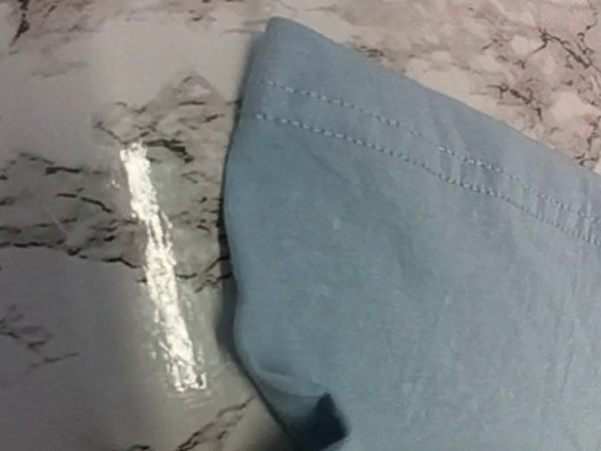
Guess how far the spot at pixel (x=106, y=129) is from the lens. Use meters.
0.087 m.

Give me the range from the camera to the spot at pixel (x=23, y=235). Use meters.
0.080 m.

Tell me the distance between the spot at pixel (x=254, y=55) and the spot at pixel (x=203, y=134). Use meters.
0.021 m.

Next, the distance between the spot at pixel (x=259, y=402) and the spot at pixel (x=23, y=235). Use meters.
0.057 m.

Check if the spot at pixel (x=28, y=142) is closer to camera than the spot at pixel (x=587, y=344).
Yes.

